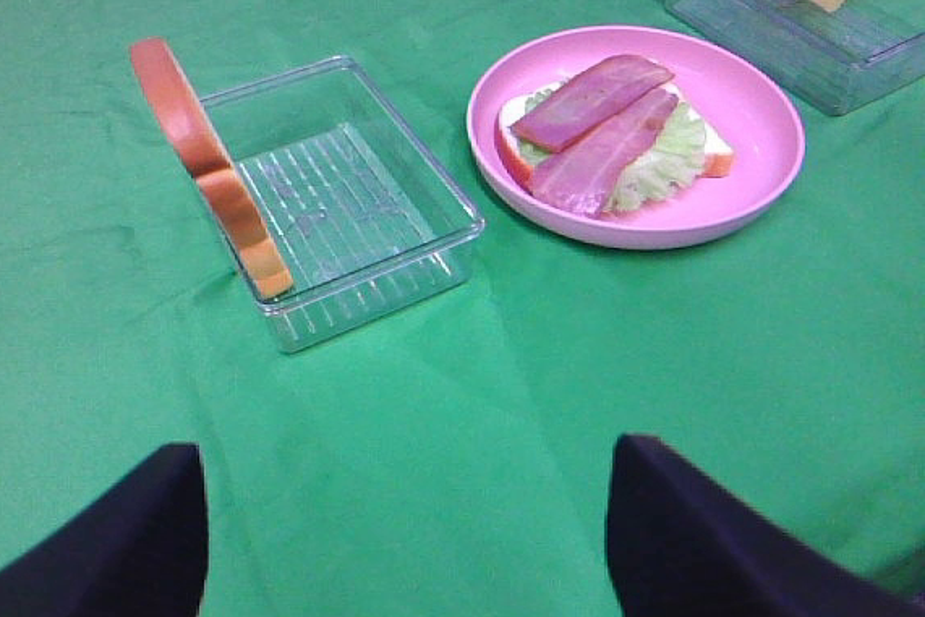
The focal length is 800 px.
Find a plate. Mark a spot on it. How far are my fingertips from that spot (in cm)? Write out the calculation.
Where the fingertips would meet: pixel (402, 495), depth ≈ 12.1 cm
Plate: pixel (739, 101), depth ≈ 54.9 cm
Forward = object depth − fingertip depth = 54.9 − 12.1 = 42.8 cm
Right of the fingertips ≈ 22.9 cm
Down from the fingertips ≈ -15.7 cm
Straight-line distance = √(forward² + right² + down²) = √(42.8² + 22.9² + (-15.7)²) = 51.0 cm
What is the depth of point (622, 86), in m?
0.53
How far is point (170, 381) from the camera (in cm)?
43.6
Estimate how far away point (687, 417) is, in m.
0.41
